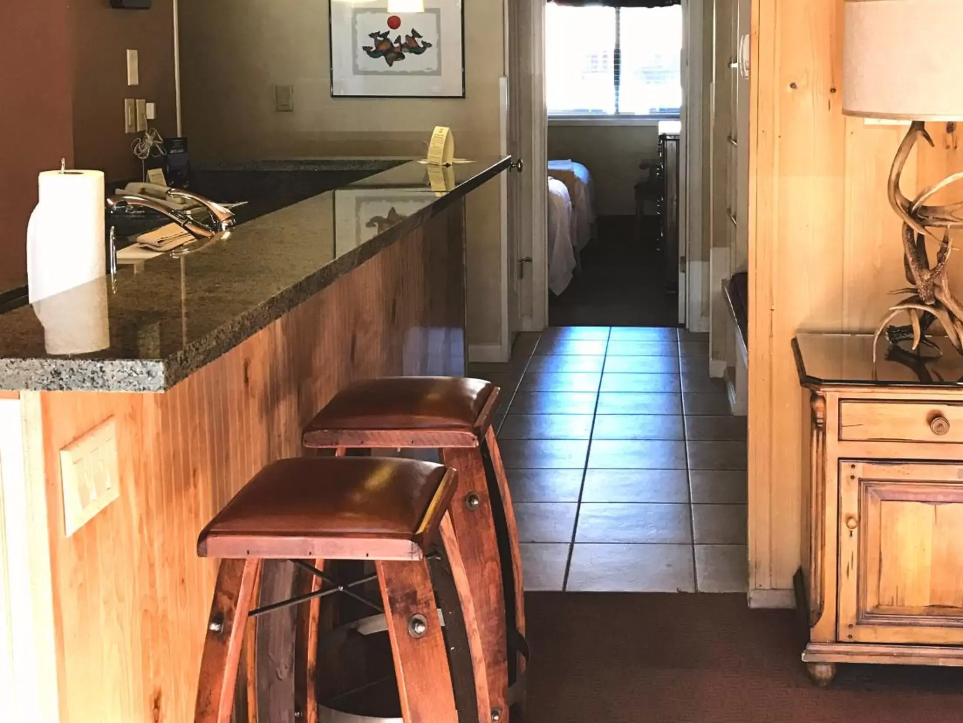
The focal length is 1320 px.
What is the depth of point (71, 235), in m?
2.023
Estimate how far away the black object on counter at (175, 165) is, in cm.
489.8
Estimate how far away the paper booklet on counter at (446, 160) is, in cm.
455.9
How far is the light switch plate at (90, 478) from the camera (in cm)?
169.4
